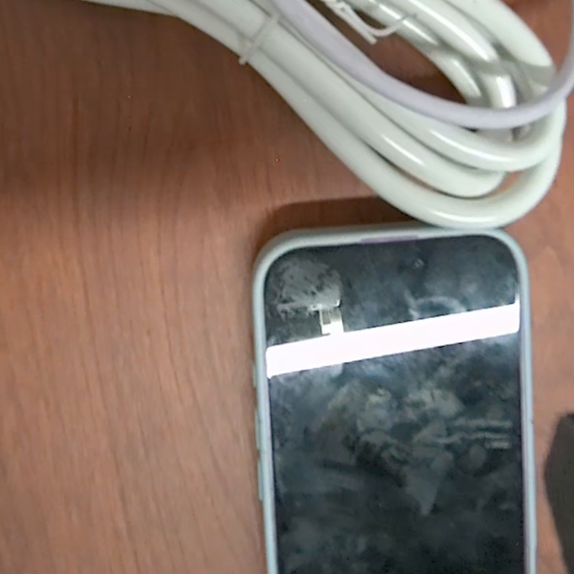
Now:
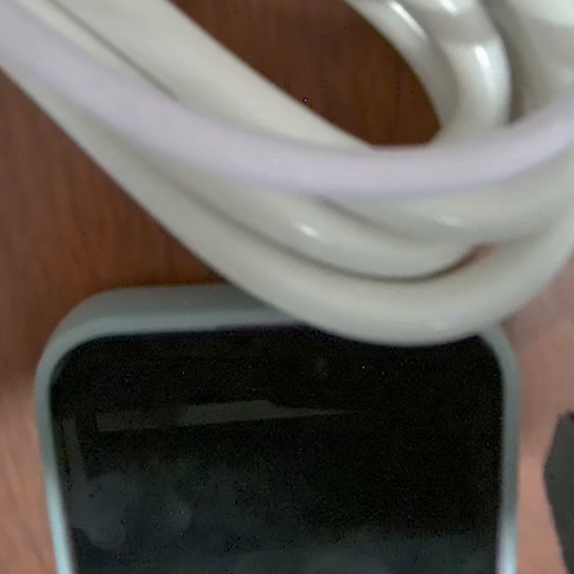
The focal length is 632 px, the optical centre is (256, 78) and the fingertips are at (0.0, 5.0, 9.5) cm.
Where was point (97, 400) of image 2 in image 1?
[289, 287]
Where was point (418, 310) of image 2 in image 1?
[476, 211]
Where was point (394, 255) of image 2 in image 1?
[463, 180]
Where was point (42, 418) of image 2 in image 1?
[257, 300]
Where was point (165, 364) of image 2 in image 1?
[329, 263]
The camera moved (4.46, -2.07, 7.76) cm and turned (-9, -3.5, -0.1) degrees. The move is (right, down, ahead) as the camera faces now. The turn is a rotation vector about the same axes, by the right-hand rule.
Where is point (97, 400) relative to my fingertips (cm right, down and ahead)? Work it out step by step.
Same point in image 1: (289, 287)
Lens distortion: small
Corrected for the turn = (289, 287) rotated by (9, 3.5, 0.1) degrees = (326, 182)
Disparity in x = 326 - 97 = 229 px
Pixels from centre = 326 - 256 = 70 px
Depth = (focal length * move right - pixels from centre * move ahead) / disparity = (632 * 4.46 - 70 * 7.76) / 229 = (2818.72 - 543.2) / 229 = 2275.52 / 229 = 9.9 cm
Right of the camera: about -2.5 cm
Down from the camera: about 4.7 cm
From the fingertips = (right, down, depth) - fingertips = (-2.5, 4.7, 9.9) - (0.0, 5.0, 9.5) = (-2.5, -0.3, 0.4) cm
Is that point where the fingertips would close? maybe
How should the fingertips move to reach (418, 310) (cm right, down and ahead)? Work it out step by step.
Same point in image 1: (476, 211)
Lens distortion: small
Corrected for the turn = (476, 211) rotated by (9, 3.5, 0.1) degrees = (515, 112)
Disparity in y = 112 - 310 = -198 px
Pixels from centre = 112 - 78 = 34 px
Depth = (focal length * move down - pixels from centre * move ahead) / disparity = (632 * (-2.07) - 34 * 7.76) / (-198) = (-1308.24 - 263.84) / (-198) = -1572.08 / (-198) = 7.9 cm
Right of the camera: about 2.0 cm
Down from the camera: about 2.7 cm
From the fingertips = (right, down, depth) - fingertips = (2.0, 2.7, 7.9) - (0.0, 5.0, 9.5) = (2.0, -2.3, -1.6) cm
Is that point where the fingertips would close? no
